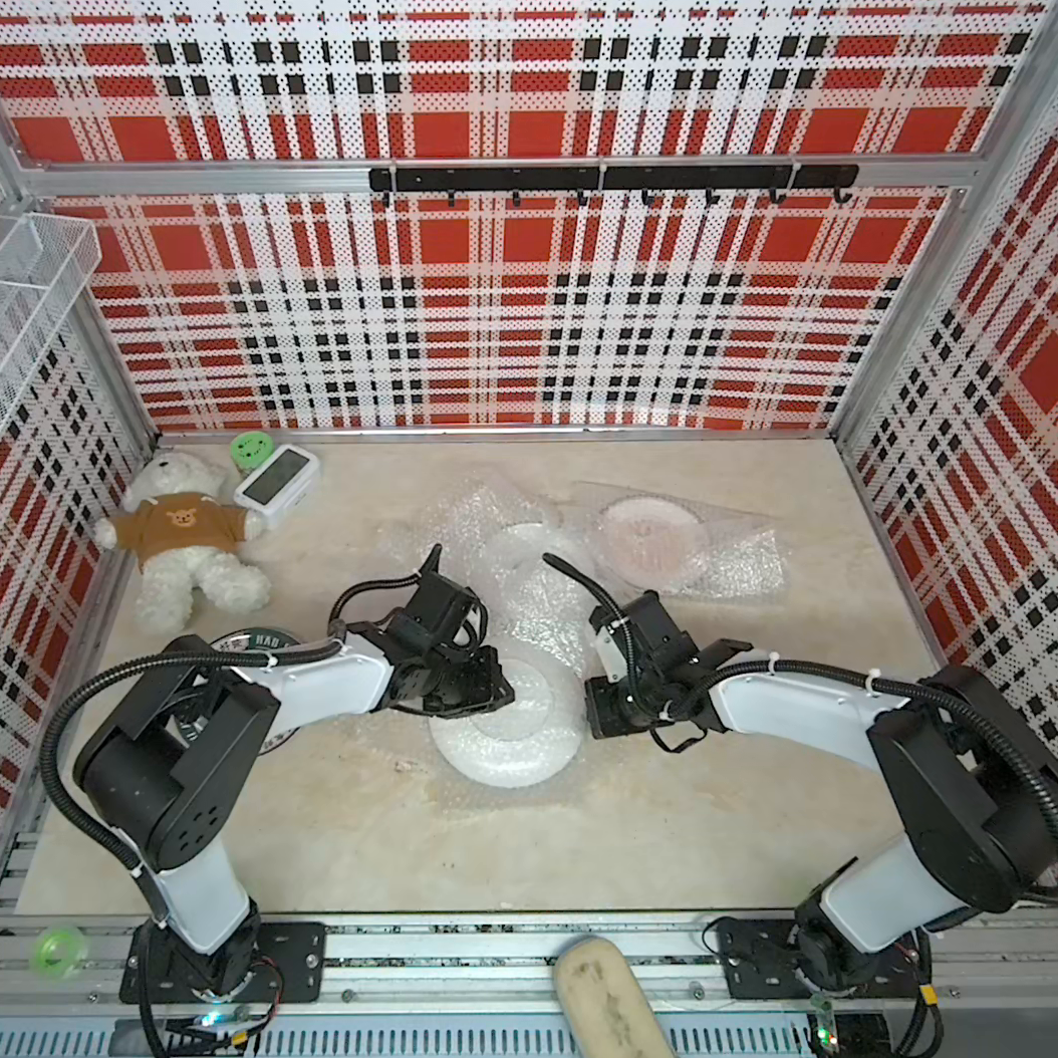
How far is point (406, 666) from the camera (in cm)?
69.0
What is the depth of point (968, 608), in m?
0.981
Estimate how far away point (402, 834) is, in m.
0.833
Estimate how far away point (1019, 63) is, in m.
0.836
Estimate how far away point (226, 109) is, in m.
0.867
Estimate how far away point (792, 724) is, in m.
0.578
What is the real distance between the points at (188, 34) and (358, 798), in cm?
87.9
